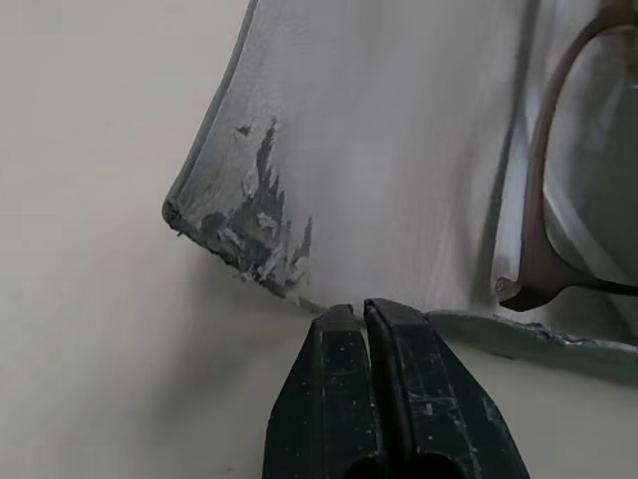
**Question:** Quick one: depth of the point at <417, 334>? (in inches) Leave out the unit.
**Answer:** 3

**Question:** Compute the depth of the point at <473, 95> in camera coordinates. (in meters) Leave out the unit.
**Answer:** 0.13

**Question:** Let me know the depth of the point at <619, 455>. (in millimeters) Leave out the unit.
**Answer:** 98

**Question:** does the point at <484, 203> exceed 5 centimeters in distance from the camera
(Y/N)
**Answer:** Y

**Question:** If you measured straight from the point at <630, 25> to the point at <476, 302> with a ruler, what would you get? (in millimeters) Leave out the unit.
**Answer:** 80

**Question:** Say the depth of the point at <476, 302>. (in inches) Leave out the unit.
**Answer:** 4

